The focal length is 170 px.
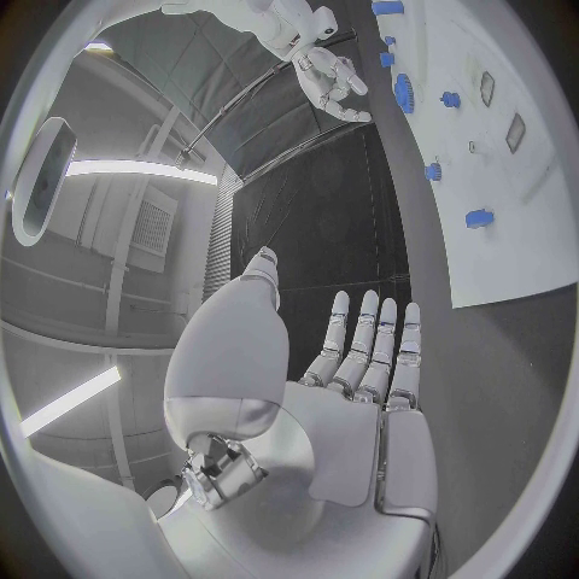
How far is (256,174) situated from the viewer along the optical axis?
1.274 meters

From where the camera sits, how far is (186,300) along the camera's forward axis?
6.077 ft

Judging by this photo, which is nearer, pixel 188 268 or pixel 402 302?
pixel 402 302

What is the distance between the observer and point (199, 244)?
176.2 cm

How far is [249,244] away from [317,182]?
0.621 metres

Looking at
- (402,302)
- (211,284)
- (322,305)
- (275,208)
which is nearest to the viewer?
(402,302)

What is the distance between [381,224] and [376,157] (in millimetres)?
330

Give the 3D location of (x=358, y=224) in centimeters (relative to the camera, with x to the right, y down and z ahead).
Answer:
(34.6, -26.9, 77.6)

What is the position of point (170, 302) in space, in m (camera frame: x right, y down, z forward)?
(-1.756, 0.140, 2.013)

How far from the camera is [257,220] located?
1.182 meters

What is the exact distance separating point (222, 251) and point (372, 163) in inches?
52.88

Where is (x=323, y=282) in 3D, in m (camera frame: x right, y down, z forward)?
(0.175, -0.032, 0.871)

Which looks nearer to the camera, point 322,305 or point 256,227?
point 322,305

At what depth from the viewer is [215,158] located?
1811 mm

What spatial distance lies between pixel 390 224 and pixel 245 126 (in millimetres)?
1127

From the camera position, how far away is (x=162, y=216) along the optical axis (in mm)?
1730

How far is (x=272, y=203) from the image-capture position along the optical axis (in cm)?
111.4

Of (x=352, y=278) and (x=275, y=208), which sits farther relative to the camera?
(x=275, y=208)

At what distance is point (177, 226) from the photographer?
1.939 meters

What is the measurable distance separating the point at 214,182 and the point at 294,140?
1093mm

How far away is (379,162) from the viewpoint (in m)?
0.713

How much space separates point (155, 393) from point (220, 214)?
2.074 m

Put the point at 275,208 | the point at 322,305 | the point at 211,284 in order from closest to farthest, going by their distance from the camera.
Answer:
the point at 322,305 < the point at 275,208 < the point at 211,284
